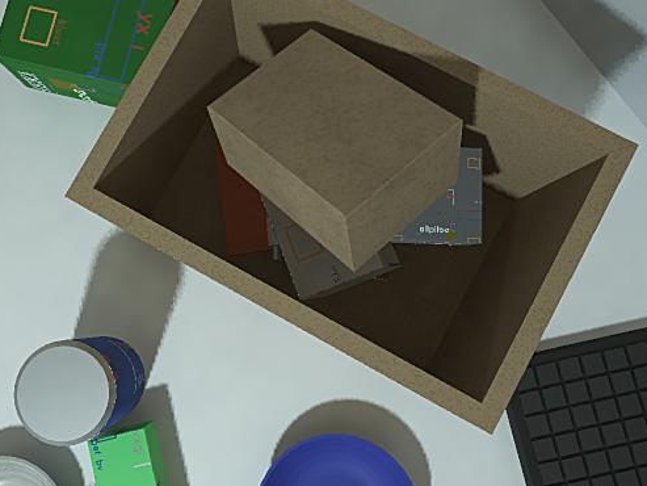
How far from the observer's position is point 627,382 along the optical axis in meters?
0.57

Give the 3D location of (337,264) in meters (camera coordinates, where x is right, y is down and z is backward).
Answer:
(0.010, 0.016, -0.481)

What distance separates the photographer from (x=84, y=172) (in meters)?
0.40

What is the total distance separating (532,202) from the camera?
53.3 cm

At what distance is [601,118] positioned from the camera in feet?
2.00

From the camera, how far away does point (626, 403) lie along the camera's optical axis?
564mm

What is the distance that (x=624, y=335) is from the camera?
575mm

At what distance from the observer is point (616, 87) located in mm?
609

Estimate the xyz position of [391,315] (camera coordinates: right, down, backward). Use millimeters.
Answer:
(57, 63, -574)

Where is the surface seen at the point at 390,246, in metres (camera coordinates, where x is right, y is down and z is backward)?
(0.052, 0.003, -0.533)

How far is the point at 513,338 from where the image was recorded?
0.41 meters

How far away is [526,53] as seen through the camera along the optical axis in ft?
2.01
